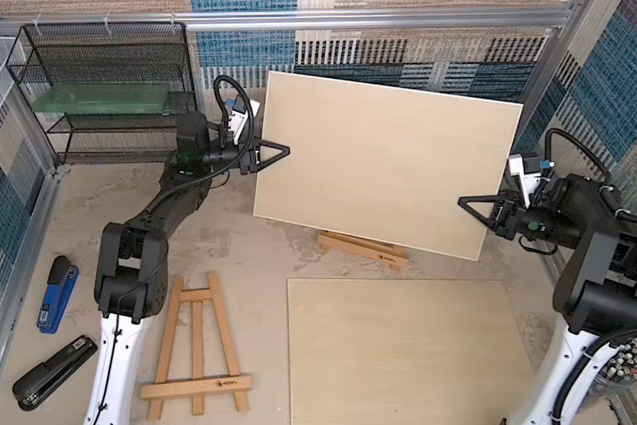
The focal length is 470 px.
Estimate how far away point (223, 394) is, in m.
0.85
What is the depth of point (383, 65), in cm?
108.3
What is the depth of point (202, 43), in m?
1.03
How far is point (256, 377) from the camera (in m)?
0.87
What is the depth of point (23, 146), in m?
1.15
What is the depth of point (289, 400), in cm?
84.1
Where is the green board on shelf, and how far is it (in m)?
(62, 97), 1.007 m
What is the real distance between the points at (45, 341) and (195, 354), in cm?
29.6
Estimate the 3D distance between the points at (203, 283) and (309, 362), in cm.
26.8
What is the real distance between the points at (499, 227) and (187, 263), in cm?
62.1
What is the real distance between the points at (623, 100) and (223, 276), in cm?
82.8
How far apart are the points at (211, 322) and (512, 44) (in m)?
0.88
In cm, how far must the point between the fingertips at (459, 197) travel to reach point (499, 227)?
8.8
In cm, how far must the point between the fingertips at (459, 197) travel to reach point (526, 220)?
11.6
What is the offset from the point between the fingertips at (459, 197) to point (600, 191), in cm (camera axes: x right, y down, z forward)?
14.7, -0.8, -16.0
